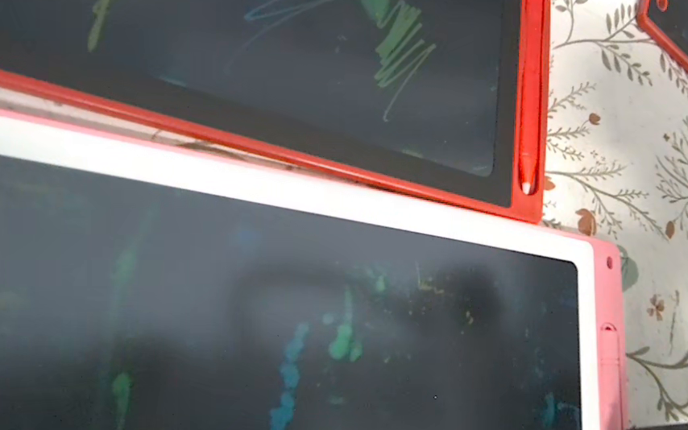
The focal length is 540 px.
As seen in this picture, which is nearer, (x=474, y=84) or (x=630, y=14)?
(x=474, y=84)

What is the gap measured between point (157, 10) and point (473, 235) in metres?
0.117

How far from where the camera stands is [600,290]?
0.203 meters

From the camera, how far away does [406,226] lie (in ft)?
0.597

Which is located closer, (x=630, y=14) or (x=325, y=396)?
(x=325, y=396)

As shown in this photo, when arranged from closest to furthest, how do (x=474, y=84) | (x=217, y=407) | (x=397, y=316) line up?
(x=217, y=407)
(x=397, y=316)
(x=474, y=84)

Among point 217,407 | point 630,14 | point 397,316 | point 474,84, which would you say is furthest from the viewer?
point 630,14

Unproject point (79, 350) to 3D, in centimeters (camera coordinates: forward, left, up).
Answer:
(14.9, 6.0, -3.0)

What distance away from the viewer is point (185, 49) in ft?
0.563

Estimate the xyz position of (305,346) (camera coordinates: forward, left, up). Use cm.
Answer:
(16.5, 0.9, -3.5)

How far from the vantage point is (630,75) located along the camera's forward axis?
0.780ft

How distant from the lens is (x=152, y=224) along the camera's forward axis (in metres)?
0.162

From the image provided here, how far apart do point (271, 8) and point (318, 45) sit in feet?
0.058

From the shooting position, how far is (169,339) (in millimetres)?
155

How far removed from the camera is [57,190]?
0.157 meters

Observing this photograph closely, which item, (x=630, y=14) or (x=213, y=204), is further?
(x=630, y=14)

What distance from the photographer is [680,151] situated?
238 millimetres

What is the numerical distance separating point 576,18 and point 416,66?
9.6 centimetres

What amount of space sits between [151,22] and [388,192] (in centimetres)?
8.3

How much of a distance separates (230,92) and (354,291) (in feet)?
0.220

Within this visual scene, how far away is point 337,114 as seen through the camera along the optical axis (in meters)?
0.181

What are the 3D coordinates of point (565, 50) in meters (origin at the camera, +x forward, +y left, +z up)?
(0.226, -0.099, 0.069)

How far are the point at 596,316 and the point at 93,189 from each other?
0.567 ft
